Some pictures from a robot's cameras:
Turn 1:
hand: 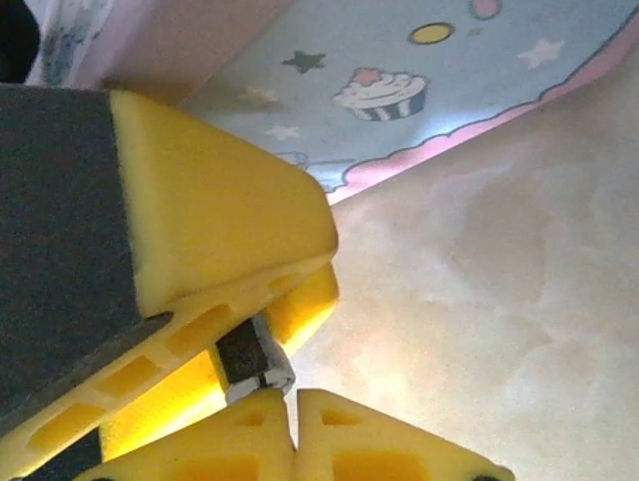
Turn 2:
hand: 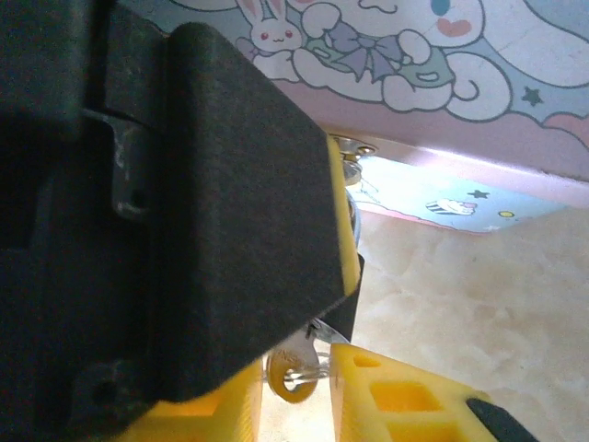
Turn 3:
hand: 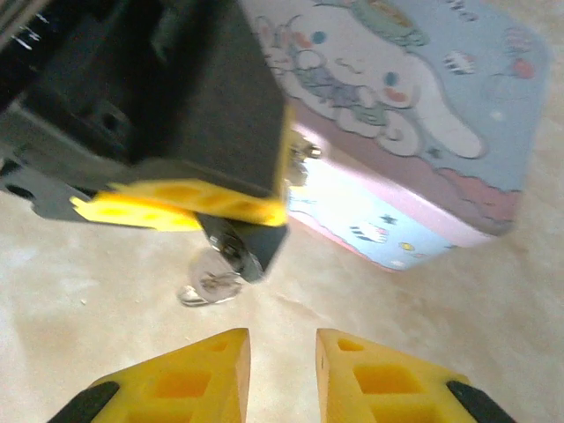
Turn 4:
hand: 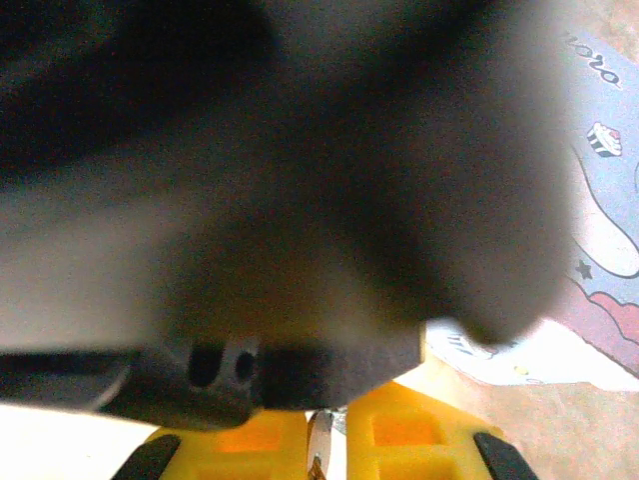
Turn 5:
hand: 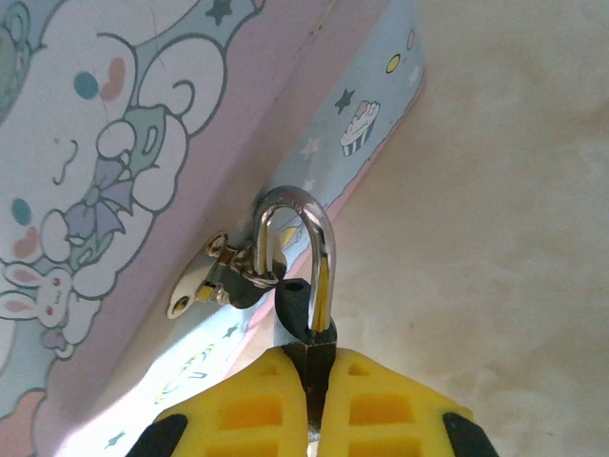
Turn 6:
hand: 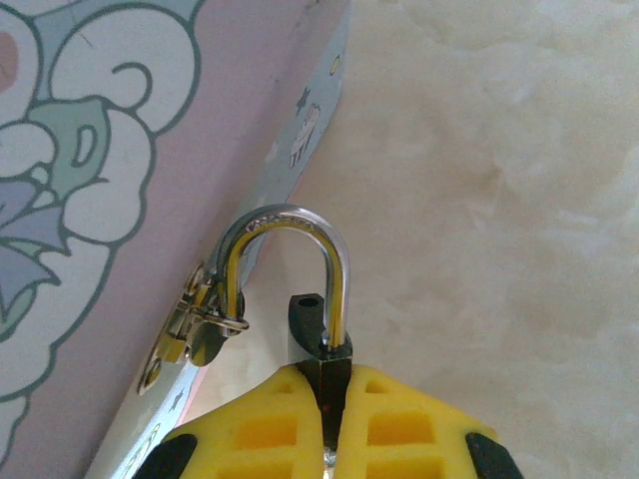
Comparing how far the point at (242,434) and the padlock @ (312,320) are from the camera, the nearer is the point at (242,434).
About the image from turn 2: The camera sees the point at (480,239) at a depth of one hundred sixty-four millimetres.
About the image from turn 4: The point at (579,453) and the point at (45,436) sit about two hundred fourteen millimetres from each other.
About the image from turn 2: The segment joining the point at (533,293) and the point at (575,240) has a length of thirty-four millimetres.
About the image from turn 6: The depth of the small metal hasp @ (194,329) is seventy-two millimetres.
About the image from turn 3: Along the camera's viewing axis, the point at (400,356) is seventy-four millimetres out.
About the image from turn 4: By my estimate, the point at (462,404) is one hundred sixty-eight millimetres from the camera.
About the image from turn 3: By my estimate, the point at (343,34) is one hundred forty-seven millimetres from the camera.
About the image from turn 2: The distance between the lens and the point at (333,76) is ninety-six millimetres.
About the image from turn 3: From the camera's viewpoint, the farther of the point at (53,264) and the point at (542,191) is the point at (542,191).
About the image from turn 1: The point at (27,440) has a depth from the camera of sixty-eight millimetres.
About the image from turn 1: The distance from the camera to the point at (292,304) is one hundred six millimetres.
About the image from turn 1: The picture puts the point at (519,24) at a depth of eighty-two millimetres.
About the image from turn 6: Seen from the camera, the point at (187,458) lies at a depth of fifty-eight millimetres.
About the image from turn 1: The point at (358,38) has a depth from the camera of seventy-seven millimetres.
